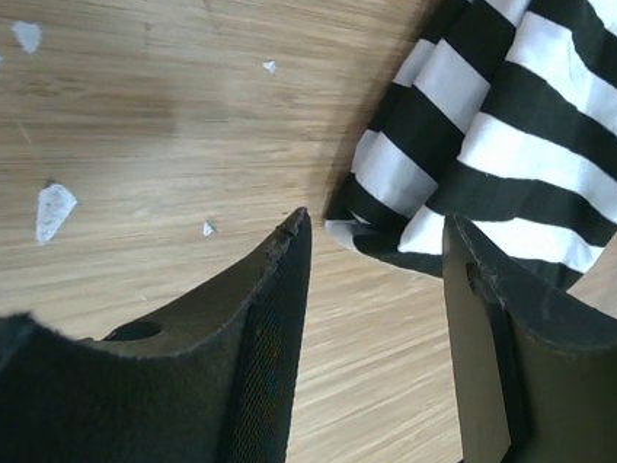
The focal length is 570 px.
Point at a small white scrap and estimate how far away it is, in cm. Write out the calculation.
Position in the image: (57, 200)
Endpoints: (36, 228), (65, 188)
Size in pixels = √((65 − 36)² + (228 − 188)²) = 49 px
Real size ≈ 1.2 cm
Distance = focal length × real size / size in pixels = 570 × 1.2 / 49 = 14.0 cm
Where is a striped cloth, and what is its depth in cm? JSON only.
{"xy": [539, 111], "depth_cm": 20.6}
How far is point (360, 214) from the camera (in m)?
0.210
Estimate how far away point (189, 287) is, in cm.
18.4
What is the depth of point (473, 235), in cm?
12.3
